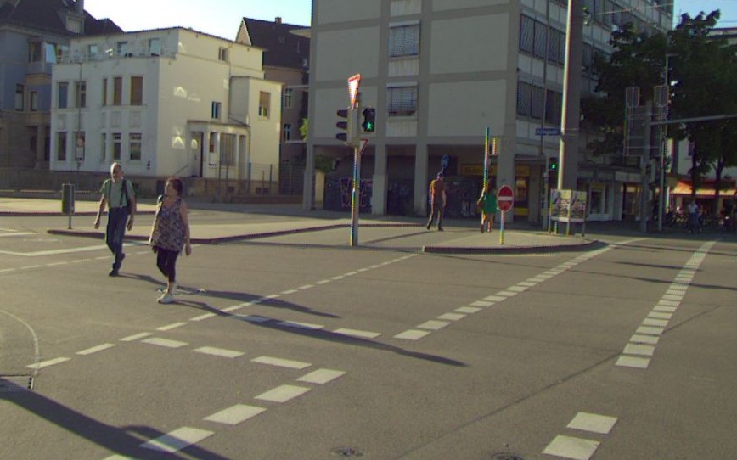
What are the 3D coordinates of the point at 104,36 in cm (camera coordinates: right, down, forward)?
(-1920, -1357, 5891)

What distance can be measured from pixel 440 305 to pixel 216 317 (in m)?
2.95

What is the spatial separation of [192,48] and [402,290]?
1915 inches

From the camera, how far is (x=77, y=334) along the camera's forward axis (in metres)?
8.02

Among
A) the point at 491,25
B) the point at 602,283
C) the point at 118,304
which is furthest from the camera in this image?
the point at 491,25

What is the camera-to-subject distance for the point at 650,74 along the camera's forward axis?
46.9 meters

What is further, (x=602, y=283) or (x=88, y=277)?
(x=602, y=283)

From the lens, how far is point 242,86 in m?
60.9

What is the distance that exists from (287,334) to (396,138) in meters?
37.0

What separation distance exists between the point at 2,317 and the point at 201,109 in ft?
168

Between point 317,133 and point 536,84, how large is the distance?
11.8 meters

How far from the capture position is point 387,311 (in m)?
10.3

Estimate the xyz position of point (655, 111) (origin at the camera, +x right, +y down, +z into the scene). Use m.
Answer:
(13.44, -5.52, 43.53)

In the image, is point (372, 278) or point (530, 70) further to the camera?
point (530, 70)

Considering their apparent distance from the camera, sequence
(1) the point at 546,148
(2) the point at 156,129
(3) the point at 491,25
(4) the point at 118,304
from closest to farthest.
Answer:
(4) the point at 118,304 < (3) the point at 491,25 < (1) the point at 546,148 < (2) the point at 156,129

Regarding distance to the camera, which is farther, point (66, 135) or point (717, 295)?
point (66, 135)

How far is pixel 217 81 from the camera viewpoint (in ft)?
197

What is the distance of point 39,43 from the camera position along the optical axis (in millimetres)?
65098

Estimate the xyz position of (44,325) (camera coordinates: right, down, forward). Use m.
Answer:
(-3.42, 0.99, 8.53)

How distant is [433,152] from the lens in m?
47.1

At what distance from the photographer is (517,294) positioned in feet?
40.6

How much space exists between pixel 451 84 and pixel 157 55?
838 inches

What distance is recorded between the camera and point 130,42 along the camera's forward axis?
57732 millimetres
